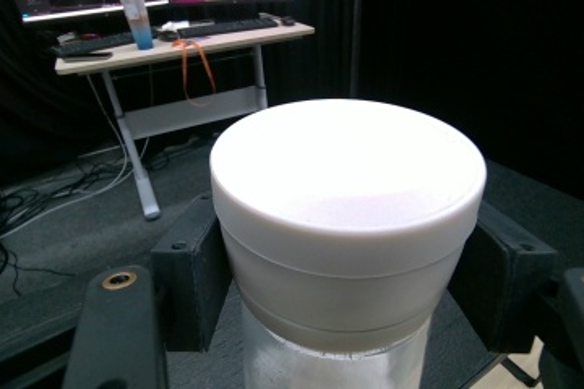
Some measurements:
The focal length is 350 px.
Q: To grasp the white lid, what opening width is needed? A rough figure will do. Say it as you would aloud.
A: five centimetres
